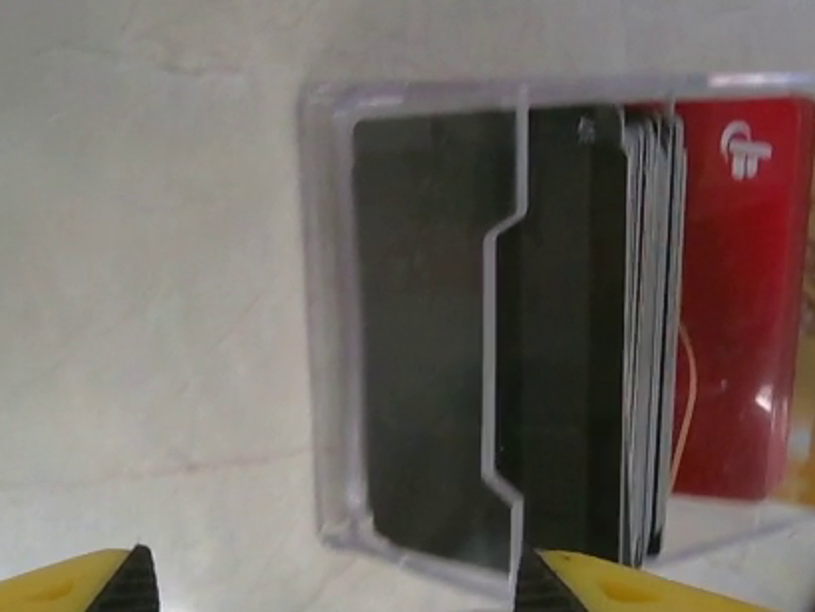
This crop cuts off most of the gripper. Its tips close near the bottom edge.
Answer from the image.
How far is the red credit card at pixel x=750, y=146 laterally from where the fingertips are?
Right 8.2 centimetres
Estimate how much forward motion is left before the fingertips come level with the red credit card.
8.3 centimetres
how much up/down does the arm need to go, in the gripper's frame, to face the red credit card straight on
Up 3.2 centimetres
